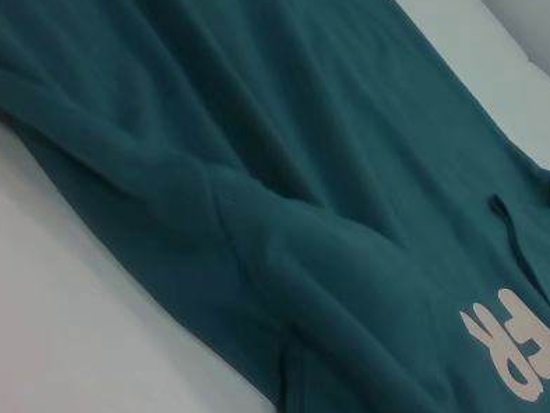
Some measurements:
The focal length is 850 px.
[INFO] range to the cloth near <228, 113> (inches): 14.4
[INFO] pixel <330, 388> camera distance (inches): 10.6
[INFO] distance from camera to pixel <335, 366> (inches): 10.6
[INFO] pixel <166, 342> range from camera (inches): 10.3
